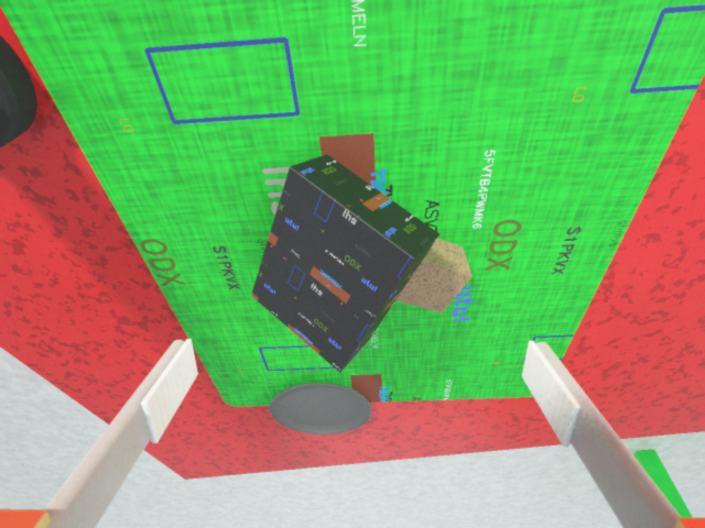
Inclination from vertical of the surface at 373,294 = 55°
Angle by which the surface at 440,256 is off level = 90°
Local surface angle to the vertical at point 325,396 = 90°
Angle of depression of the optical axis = 48°
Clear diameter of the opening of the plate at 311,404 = 13 centimeters
